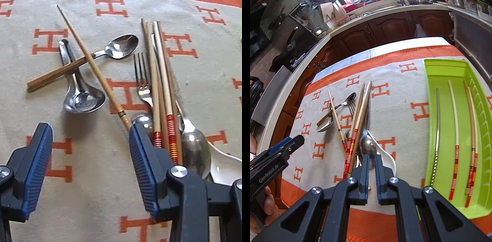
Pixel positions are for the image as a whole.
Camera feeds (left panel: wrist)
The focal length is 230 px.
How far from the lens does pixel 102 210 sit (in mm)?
204

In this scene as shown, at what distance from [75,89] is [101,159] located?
0.08 meters

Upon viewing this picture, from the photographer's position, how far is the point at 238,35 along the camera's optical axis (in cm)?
32.7

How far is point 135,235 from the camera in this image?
0.20 meters

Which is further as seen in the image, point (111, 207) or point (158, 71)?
point (158, 71)

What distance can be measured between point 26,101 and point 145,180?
0.18m

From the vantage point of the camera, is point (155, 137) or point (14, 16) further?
point (14, 16)

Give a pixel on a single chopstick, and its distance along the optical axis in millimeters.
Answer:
[94, 68], 242 millimeters

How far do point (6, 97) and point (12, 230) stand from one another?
14.5 centimetres

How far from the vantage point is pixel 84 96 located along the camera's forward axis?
235 mm

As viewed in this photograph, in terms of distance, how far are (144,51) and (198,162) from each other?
6.06 inches

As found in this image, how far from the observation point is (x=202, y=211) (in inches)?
2.70

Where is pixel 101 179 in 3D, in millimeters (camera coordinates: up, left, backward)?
(-57, 18, -215)

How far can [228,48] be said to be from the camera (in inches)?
12.18

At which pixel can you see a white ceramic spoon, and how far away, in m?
[234, 169], 0.224 m

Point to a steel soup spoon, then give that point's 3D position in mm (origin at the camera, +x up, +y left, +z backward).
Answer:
(83,97), at (24, 39, -234)

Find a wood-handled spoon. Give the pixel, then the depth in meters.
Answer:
(119,48), 0.271 meters

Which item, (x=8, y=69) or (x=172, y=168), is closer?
(x=172, y=168)

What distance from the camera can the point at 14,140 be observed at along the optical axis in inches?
8.41

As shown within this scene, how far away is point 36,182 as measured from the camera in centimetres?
8.9

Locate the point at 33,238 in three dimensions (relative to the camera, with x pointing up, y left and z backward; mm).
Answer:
(-116, 75, -182)

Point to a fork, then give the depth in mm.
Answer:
[144,79], 265 mm

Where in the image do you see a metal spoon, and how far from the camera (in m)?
[195,152], 0.228 m
